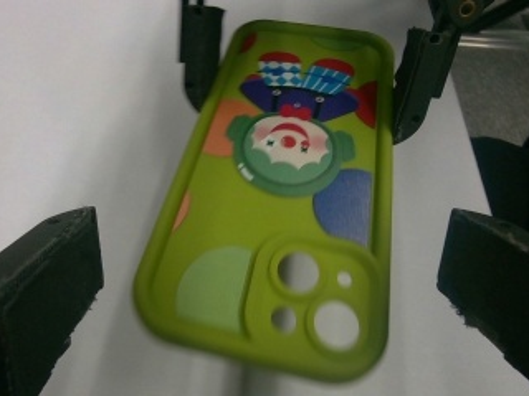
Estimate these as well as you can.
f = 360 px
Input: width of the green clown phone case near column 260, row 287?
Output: About 0.073 metres
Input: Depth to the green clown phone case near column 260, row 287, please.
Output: About 0.105 metres
